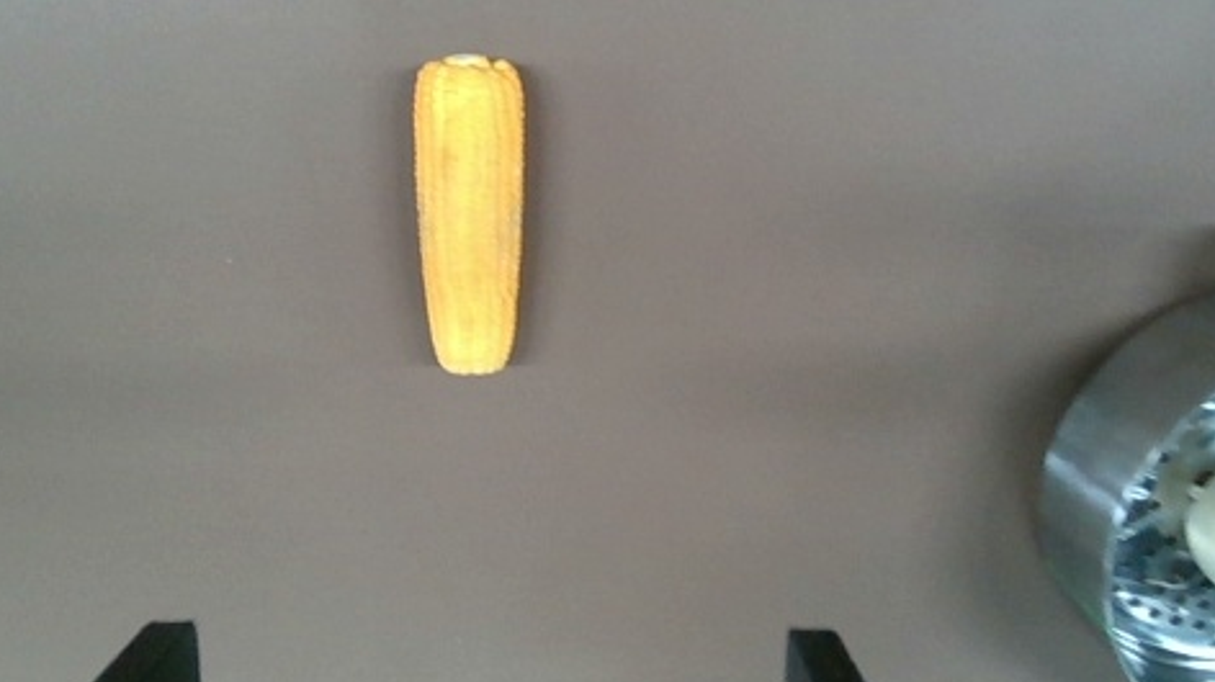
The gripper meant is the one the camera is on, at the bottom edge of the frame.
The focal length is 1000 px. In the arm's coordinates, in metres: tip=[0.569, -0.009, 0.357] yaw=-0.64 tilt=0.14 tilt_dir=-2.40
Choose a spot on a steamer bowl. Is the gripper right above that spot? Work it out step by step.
Steamer bowl: pixel (1103, 474)
Going straight down, the gripper lands at: (556, 232)
Error right in the image ≈ 0.265 m
Error up in the image ≈ -0.112 m
Image right, in the arm's axes = (cos(yaw), sin(yaw)) = (cos(-0.64), sin(-0.64)) = (0.802, -0.597)
Image up, in the arm's axes = (-sin(yaw), cos(yaw)) = (0.597, 0.802)
Move = error right × image right + error up × image up = 0.265 × (0.802, -0.597) + (-0.112) × (0.597, 0.802) = (0.146, -0.248) m
New position = tip + move = (0.569, -0.009) + (0.146, -0.248) = (0.715, -0.257) m
Length of the move = √(0.146² + (-0.248)²) = 0.288 m
Lined up (within 0.02 m)? 0.288 ≥ 0.02, so no
